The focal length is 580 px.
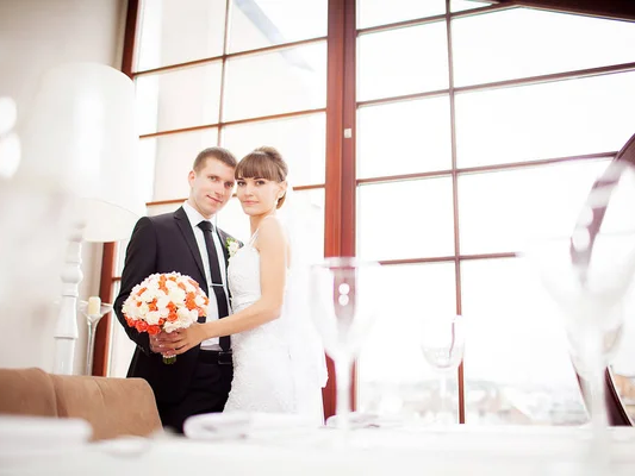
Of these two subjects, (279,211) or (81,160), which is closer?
(81,160)

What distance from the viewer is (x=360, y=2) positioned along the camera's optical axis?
10.3ft

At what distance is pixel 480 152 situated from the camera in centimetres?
275

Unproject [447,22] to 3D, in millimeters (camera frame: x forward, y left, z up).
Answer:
(2945, -655, 1091)

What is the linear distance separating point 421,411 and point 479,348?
39 cm

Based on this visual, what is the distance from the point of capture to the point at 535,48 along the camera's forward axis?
109 inches

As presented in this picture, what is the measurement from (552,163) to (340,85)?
1.10 metres

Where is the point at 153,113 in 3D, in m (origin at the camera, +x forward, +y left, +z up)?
(3.58, 1.01, 0.76)

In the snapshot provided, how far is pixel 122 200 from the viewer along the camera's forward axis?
2386 millimetres

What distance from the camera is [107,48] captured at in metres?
3.60

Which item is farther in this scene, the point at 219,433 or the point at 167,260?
the point at 167,260

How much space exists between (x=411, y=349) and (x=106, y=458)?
2.21 m

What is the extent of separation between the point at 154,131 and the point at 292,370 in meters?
2.19

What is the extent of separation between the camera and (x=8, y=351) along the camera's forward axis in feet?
9.13

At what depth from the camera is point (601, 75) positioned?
263 centimetres

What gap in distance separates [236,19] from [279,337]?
2.29 meters

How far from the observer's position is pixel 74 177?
91.8 inches

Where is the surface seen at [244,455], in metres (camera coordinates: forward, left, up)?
(0.53, 0.07, -0.20)

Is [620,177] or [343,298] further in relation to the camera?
[620,177]

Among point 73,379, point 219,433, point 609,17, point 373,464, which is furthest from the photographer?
point 609,17

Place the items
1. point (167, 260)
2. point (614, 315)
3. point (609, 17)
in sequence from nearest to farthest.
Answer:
point (614, 315) → point (167, 260) → point (609, 17)

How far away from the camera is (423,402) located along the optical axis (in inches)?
87.6

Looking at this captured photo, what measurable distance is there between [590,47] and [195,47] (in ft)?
7.22
